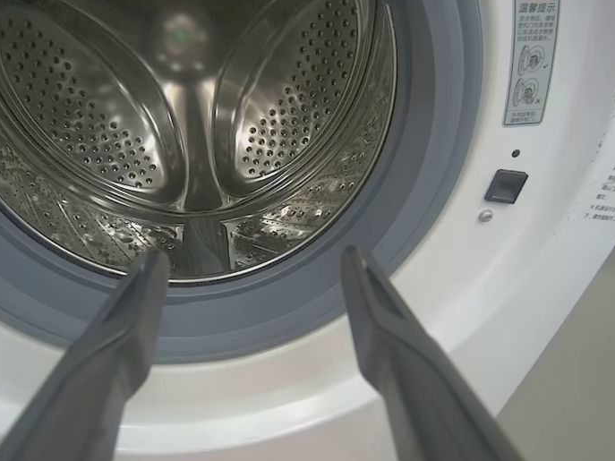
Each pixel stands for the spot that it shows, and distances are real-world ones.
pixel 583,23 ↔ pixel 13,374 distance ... 40 centimetres
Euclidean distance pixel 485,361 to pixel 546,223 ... 12 centimetres
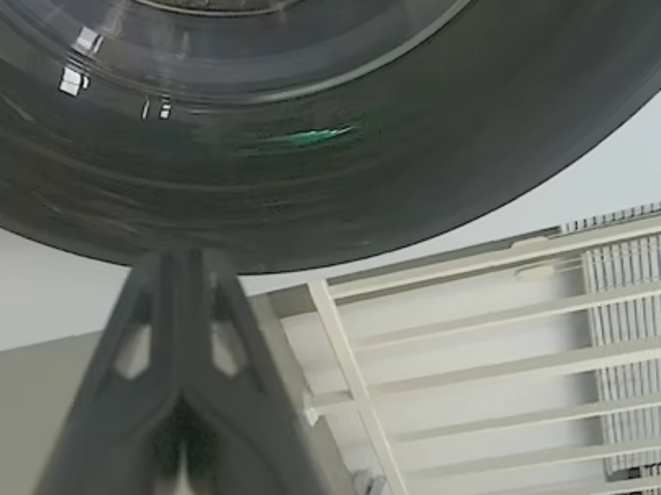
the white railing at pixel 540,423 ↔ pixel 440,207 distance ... 162 centimetres
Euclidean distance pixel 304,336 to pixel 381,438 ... 34 centimetres
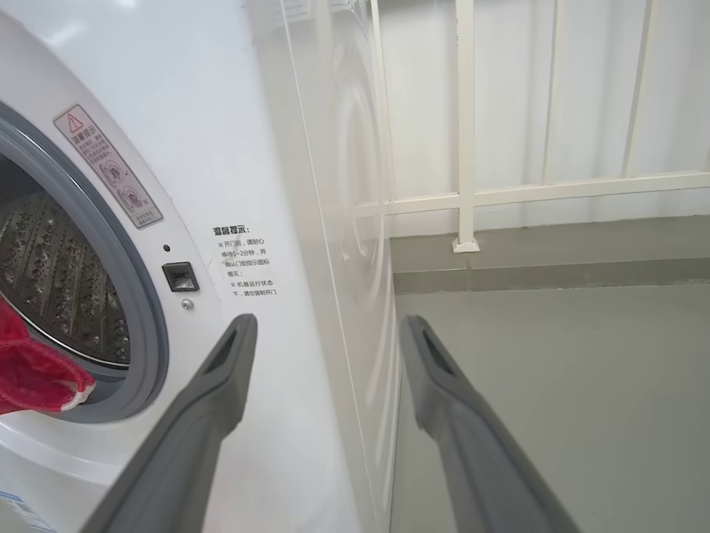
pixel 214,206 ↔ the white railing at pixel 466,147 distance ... 98 centimetres
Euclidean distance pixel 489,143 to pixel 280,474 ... 111 centimetres
